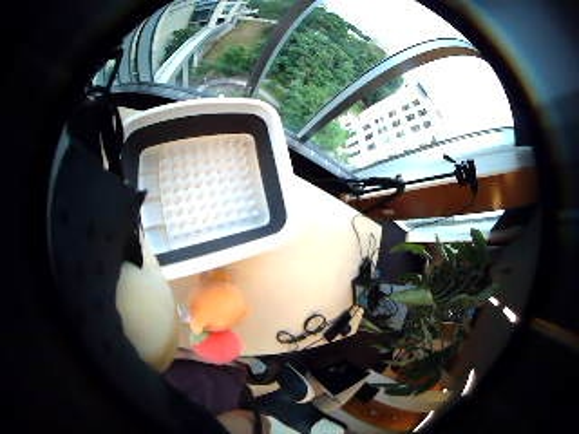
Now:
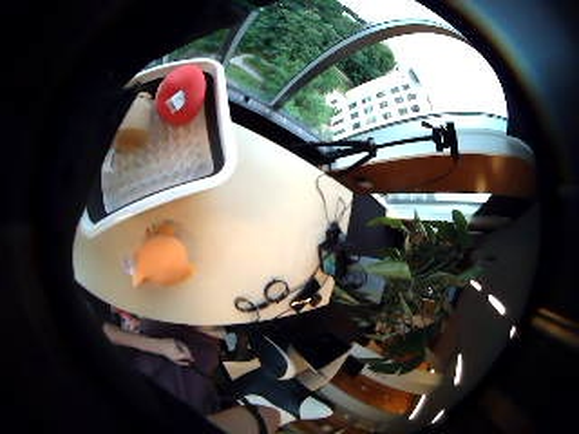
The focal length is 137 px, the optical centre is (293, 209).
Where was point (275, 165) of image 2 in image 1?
[318, 210]
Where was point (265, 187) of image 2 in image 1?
[309, 231]
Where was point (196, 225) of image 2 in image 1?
[248, 269]
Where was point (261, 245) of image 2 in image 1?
[305, 284]
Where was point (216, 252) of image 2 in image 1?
[265, 293]
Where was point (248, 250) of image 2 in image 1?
[294, 289]
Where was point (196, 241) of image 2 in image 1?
[248, 284]
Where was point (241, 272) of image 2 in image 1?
[286, 309]
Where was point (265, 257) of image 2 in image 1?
[307, 295]
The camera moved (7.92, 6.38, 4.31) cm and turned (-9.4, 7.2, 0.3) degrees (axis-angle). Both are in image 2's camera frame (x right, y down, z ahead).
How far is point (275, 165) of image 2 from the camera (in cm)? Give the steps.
Same point in image 1: (318, 210)
Lens distortion: small
Corrected for the turn = (318, 210) rotated by (9.4, -7.2, -0.3) degrees = (301, 187)
Parallax in x = 301 - 275 = 26 px
Pixels from centre = 301 - 293 = 8 px
Depth = (focal length * move right - pixels from centre * move ahead) / parallax = (137 * 7.92 - 8 * 4.31) / 26 = (1085.04 - 34.48) / 26 = 1050.56 / 26 = 40.4 cm
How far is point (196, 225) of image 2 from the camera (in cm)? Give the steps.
Same point in image 1: (248, 269)
Lens distortion: too large to triangulate
Estimated depth: about 28.3 cm
